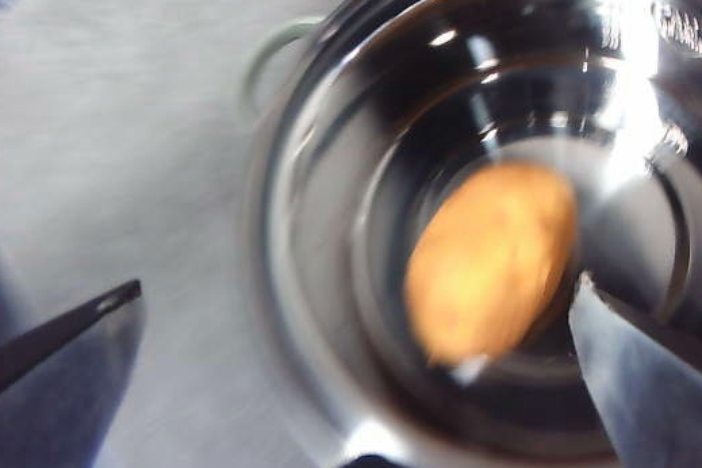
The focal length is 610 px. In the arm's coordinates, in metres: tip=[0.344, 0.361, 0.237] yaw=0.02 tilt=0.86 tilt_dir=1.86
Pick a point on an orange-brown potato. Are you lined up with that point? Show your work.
Orange-brown potato: pixel (493, 259)
Going straight down, the gripper lands at: (478, 401)
Offset right in the image ~ 0.022 m
Offset up in the image ~ 0.044 m
Image right, in the arm's axes = (cos(yaw), sin(yaw)) = (cos(0.02), sin(0.02)) = (1.000, 0.020)
Image up, in the arm's axes = (-sin(yaw), cos(yaw)) = (-0.020, 1.000)
Move = offset right * image right + offset up * image up = 0.022 * (1.000, 0.020) + 0.044 * (-0.020, 1.000) = (0.021, 0.044) m
New position = tip + move = (0.344, 0.361) + (0.021, 0.044) = (0.365, 0.405) m
Length of the move = sqrt(0.021**2 + 0.044**2) = 0.049 m
Lined up (within 0.02 m)? 0.049 >= 0.02, so no
